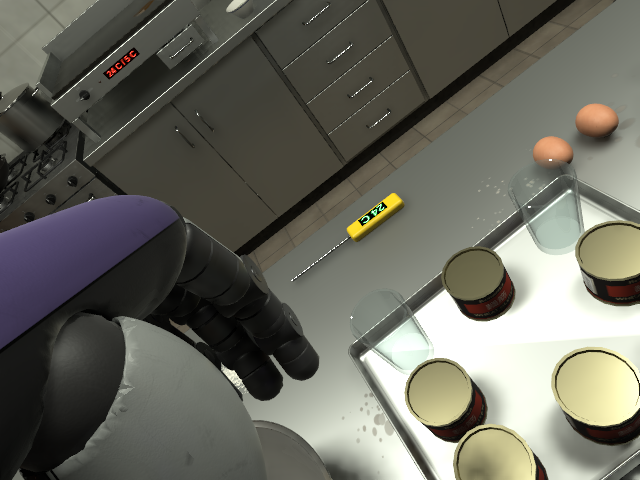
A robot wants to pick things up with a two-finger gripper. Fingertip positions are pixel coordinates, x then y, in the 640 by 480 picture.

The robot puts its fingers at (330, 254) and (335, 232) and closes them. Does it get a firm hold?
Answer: No

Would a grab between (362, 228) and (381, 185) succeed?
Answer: No

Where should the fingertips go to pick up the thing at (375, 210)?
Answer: [[343, 234], [379, 235]]

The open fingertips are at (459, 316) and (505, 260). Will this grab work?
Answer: Yes

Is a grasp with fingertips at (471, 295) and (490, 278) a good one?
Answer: No

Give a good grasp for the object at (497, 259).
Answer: [[446, 304], [515, 269]]

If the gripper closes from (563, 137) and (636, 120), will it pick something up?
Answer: Yes

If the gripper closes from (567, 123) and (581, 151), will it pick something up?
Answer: No

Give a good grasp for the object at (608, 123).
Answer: [[566, 134], [632, 121]]

